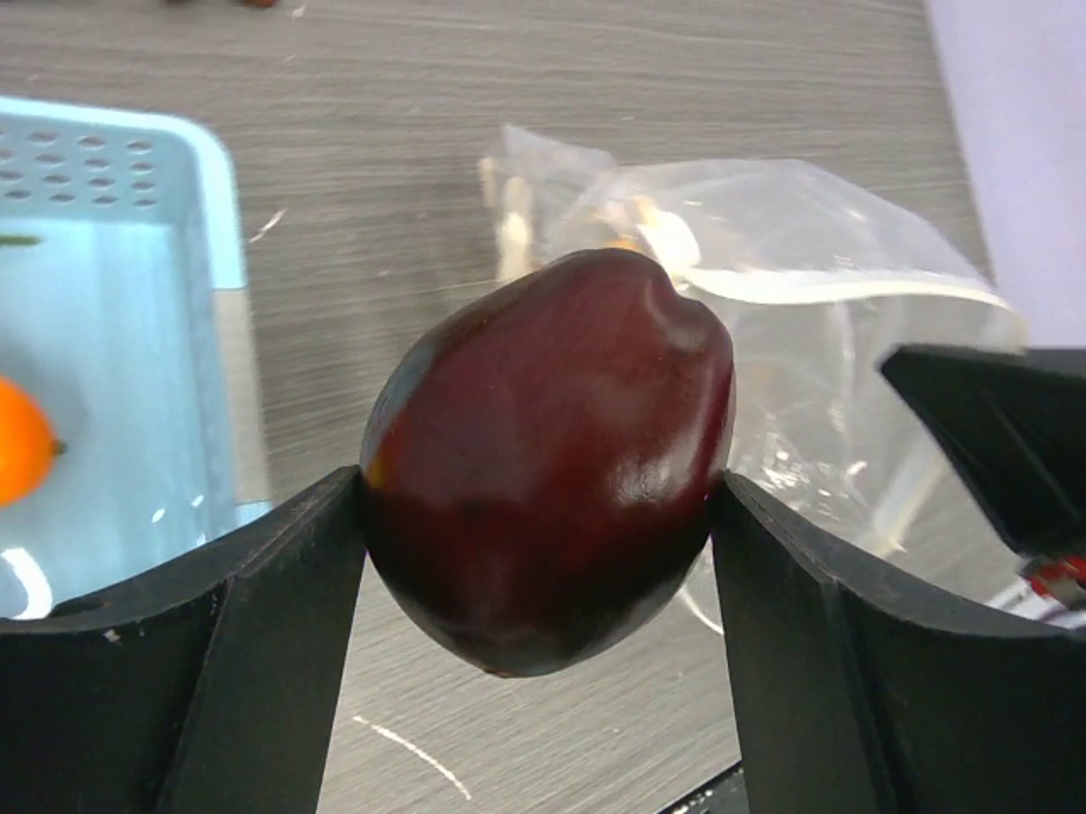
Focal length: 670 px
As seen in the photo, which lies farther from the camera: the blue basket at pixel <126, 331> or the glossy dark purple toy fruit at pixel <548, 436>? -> It would be the blue basket.
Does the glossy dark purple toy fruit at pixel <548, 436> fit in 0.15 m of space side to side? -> yep
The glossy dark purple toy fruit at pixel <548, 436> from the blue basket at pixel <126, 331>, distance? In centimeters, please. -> I'd say 26.6 cm.
